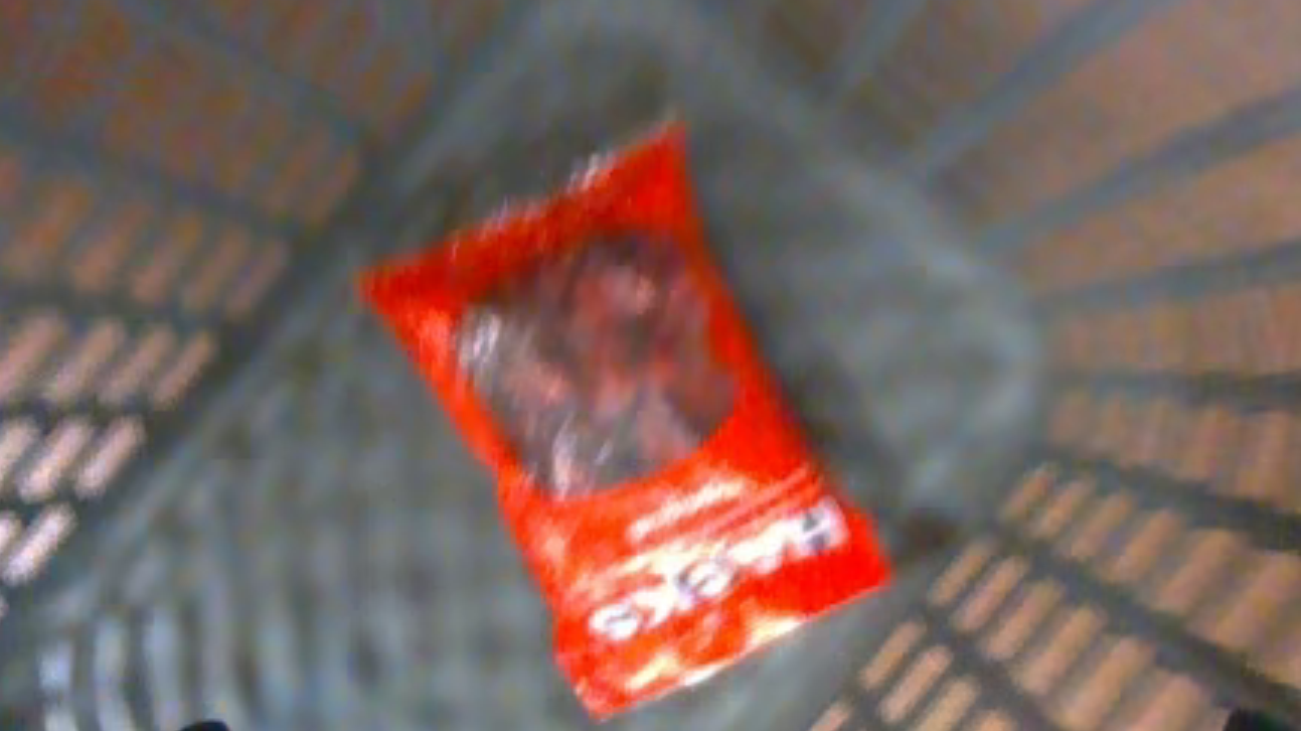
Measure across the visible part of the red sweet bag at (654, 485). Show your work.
True size ≈ 16.3 cm
Edge pixels: (518, 205), (738, 656)
Size in pixels = √((738 − 518)² + (656 − 205)²) = 502 px
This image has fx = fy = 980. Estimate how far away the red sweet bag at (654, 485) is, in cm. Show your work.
Depth = focal length × true size / size in pixels = 980 × 16.3 / 502 = 31.8 cm
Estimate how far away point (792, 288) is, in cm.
33.8
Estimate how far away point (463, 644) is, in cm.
34.2
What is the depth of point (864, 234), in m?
0.337
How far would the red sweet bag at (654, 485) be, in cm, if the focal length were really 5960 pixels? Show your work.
Depth = focal length × true size / size in pixels = 5960 × 16.3 / 502 = 193.5 cm
